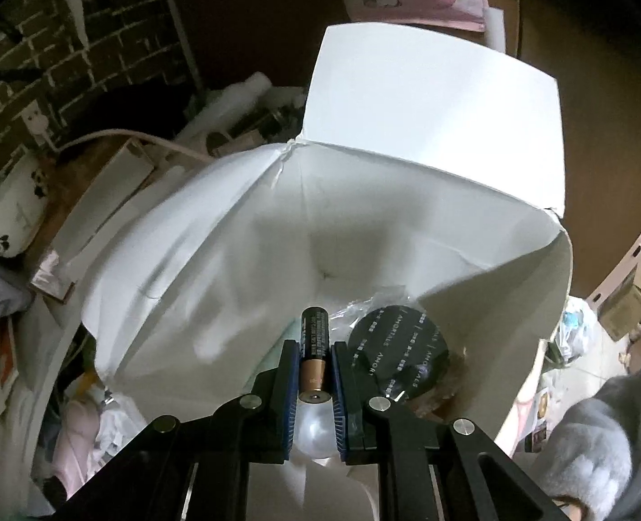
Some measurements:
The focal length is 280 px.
Q: Camera distance of the white-lined box near [238, 251]? Report lengths in m. Digits only.
A: 0.134
Q: Let me know the depth of pixel [105, 399]. Report lengths in m. Digits only.
A: 0.187
Q: In the actual world, pixel [408, 63] is how far from the black disc near [398, 355]? Report lengths in m. Digits only.
A: 0.160
Q: Which is closest to the camera between the black disc near [398, 355] and the black-and-copper battery near [313, 355]?
A: black-and-copper battery
